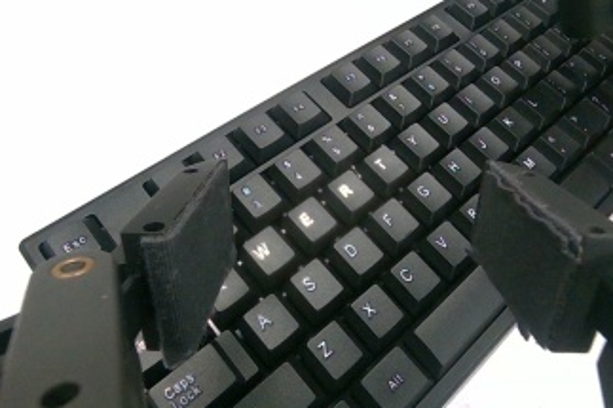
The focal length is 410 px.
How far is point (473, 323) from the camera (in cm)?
13.7
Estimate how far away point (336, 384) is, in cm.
12.3
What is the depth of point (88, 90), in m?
0.18
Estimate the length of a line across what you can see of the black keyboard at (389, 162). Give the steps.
Physical size ≈ 13.1 cm
Opposite edges: (332, 63), (494, 344)
Size in pixels = √((494 - 332)² + (344 - 63)²) = 324 px
